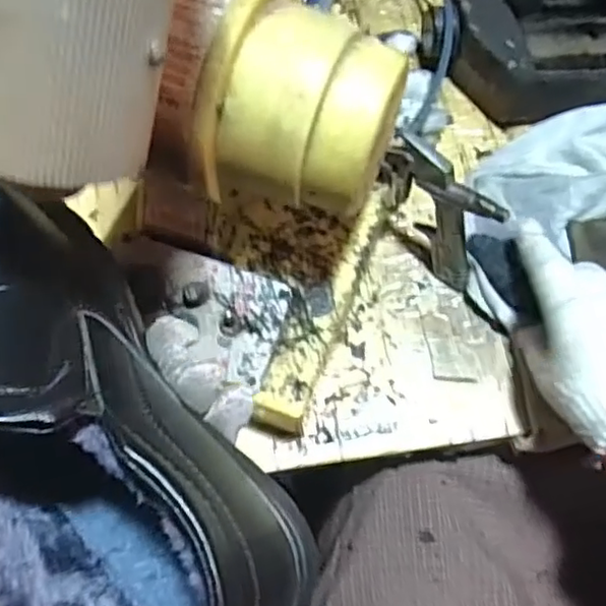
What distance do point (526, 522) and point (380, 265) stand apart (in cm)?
21.2

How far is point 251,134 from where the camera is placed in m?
0.313

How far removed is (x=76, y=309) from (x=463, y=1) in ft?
1.336

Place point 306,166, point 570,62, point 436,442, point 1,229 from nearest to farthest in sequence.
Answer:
point 1,229 → point 306,166 → point 436,442 → point 570,62

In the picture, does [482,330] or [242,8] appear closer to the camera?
[242,8]

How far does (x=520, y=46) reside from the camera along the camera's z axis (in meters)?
0.492

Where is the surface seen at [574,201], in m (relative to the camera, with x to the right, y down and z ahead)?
(0.208, -0.077, 0.488)

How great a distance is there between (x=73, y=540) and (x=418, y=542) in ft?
0.813

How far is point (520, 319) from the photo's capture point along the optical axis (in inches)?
17.72

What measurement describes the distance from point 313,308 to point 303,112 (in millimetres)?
148

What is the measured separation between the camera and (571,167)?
1.727ft

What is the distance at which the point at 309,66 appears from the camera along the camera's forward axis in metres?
0.303

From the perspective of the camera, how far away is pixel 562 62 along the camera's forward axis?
560 mm

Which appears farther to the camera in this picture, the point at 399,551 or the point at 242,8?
the point at 399,551

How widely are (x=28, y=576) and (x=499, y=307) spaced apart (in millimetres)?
332

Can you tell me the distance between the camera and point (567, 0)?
54.8cm

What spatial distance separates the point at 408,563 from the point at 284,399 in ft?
0.487

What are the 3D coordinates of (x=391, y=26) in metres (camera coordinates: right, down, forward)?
(0.079, -0.247, 0.570)

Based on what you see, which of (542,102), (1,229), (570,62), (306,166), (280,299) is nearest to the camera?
(1,229)

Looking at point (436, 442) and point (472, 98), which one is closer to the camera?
point (436, 442)

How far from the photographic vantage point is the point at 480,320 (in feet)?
1.557

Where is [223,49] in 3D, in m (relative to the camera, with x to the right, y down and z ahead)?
(-0.036, -0.115, 0.295)

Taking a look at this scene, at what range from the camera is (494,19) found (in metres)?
0.505
